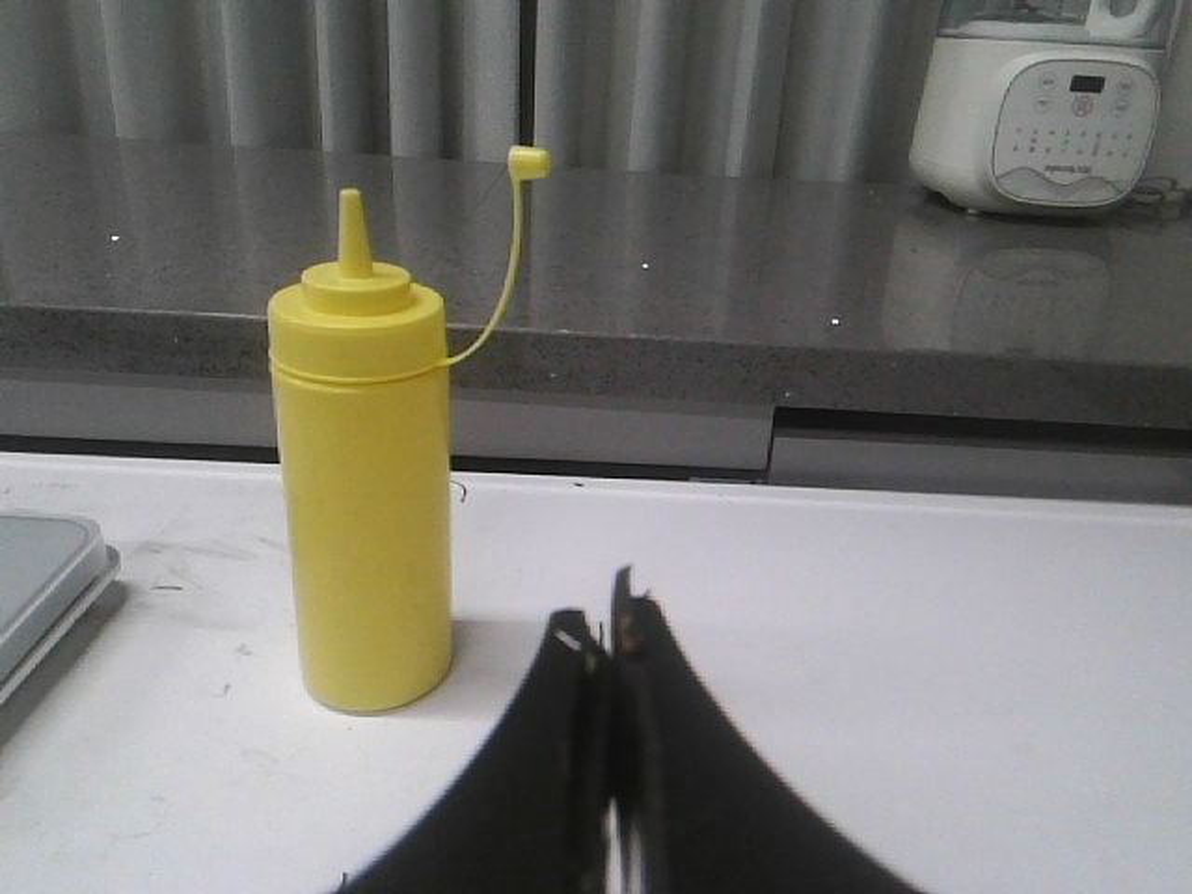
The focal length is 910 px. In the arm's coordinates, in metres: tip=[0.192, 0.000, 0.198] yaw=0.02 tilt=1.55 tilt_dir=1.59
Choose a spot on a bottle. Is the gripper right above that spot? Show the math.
Bottle: at (358, 334)
Going straight down, the gripper lands: below the image
Gap right in the image ≈ -0.082 m
Gap up in the image ≈ 0.197 m
Image right, in the arm's axes = (cos(yaw), sin(yaw)) = (cos(0.02), sin(0.02)) = (1.000, 0.020)
Image up, in the arm's axes = (-sin(yaw), cos(yaw)) = (-0.020, 1.000)
Move = gap right · image right + gap up · image up = -0.082 · (1.000, 0.020) + 0.197 · (-0.020, 1.000) = (-0.086, 0.195) m
Goal = tip + move = (0.192, 0.000) + (-0.086, 0.195) = (0.106, 0.195) m
Distance to move = √((-0.086)² + 0.195²) = 0.213 m
Lined up (within 0.02 m)? 0.213 ≥ 0.02, so no
